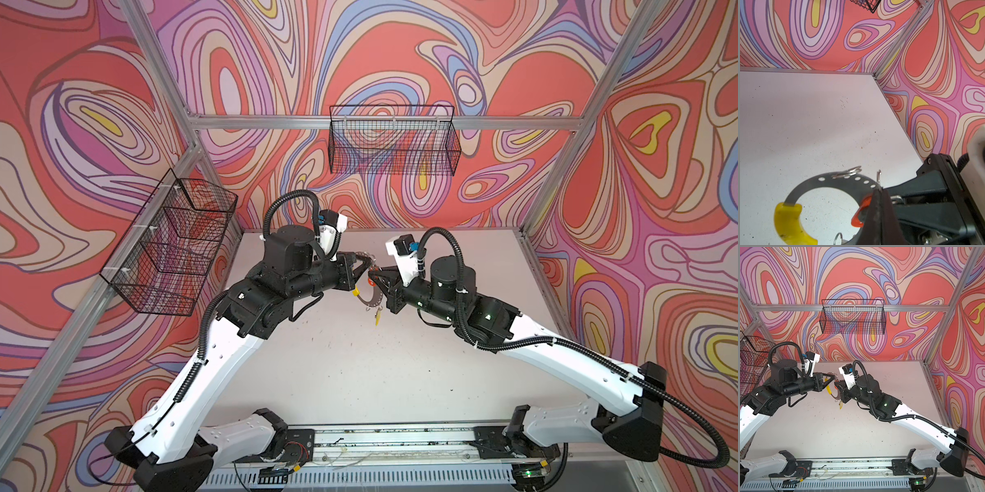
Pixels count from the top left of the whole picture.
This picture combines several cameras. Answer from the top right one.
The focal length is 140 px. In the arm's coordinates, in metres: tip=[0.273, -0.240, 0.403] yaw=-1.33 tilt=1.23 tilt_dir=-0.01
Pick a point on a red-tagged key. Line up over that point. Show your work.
Red-tagged key: pixel (859, 213)
Where the gripper would land: (789, 229)
Gap right in the picture ≈ 0.003 m
Gap up in the picture ≈ -0.005 m, after correcting for the viewing angle (in raw pixels, the point is above the landing spot)
Picture right, in the arm's axes = (cos(yaw), sin(yaw)) = (cos(-1.33), sin(-1.33)) = (0.238, -0.971)
Picture up, in the arm's axes = (-sin(yaw), cos(yaw)) = (0.971, 0.238)
Move = gap right · picture right + gap up · picture up = 0.003 · (0.238, -0.971) + (-0.005) · (0.971, 0.238) = (-0.004, -0.004) m
Goal = tip + move = (0.273, -0.240) + (-0.004, -0.004) = (0.269, -0.244) m
Distance to move = √((-0.004)² + (-0.004)²) = 0.006 m
Lined up already (within 0.02 m)? 0.006 < 0.02, so yes
